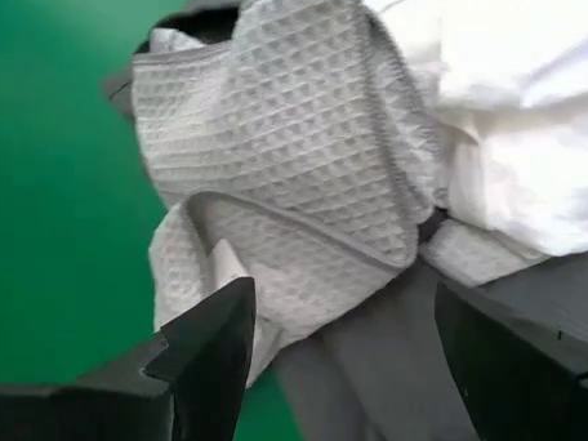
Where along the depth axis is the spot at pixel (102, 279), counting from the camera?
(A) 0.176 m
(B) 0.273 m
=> B
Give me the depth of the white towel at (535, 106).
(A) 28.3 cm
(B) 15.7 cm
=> B
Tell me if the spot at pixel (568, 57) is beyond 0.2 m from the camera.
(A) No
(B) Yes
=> A
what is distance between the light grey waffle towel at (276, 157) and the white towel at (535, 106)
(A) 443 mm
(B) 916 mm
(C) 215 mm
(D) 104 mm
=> D
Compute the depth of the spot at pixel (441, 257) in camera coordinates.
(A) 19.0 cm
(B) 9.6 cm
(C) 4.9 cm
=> A
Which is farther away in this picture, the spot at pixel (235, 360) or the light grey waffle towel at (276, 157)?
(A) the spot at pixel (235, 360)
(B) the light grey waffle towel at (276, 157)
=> B
